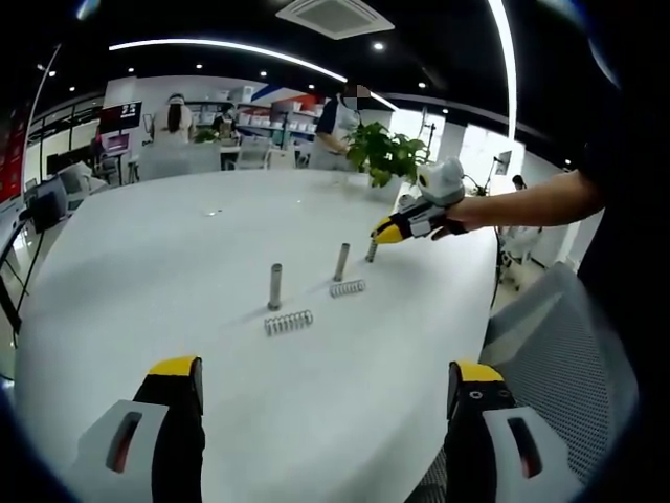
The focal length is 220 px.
**Question:** Which lies at a shorter distance from the camera: point column 470, row 290 or point column 258, row 126?
**Answer:** point column 470, row 290

**Question:** Is point column 483, row 419 or is point column 434, row 191 the farther one from the camera?
**Answer:** point column 434, row 191

**Question:** As seen in the photo, which lies farther from the camera: point column 318, row 314 or point column 303, row 150?
**Answer:** point column 303, row 150

**Question:** How far away does point column 265, row 312 sit from the point where this was shot? Use centimeters.
**Answer:** approx. 24.1 centimetres

**Question:** What is the distance between point column 470, row 290 and point column 258, row 126, measured point to point? Use centimeters.
**Answer:** approx. 535.3 centimetres

